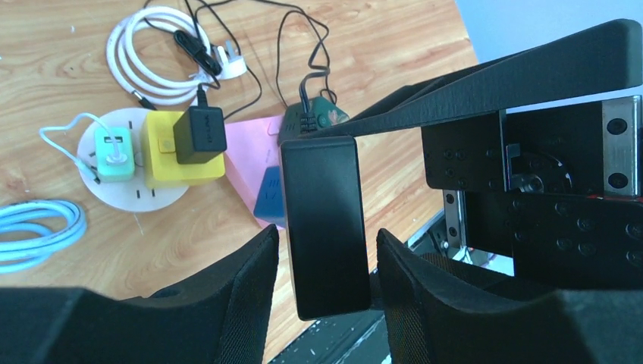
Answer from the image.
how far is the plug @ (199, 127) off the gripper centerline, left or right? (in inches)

3.7 in left

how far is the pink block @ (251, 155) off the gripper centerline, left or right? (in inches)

3.4 in left

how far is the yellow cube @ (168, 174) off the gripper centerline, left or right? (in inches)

5.2 in left

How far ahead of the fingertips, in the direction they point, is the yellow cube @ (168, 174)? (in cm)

9.5 cm

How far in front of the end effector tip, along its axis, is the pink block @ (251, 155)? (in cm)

17.1 cm

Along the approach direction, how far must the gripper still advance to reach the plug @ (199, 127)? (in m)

0.102 m

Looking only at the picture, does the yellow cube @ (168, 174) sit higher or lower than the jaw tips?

higher

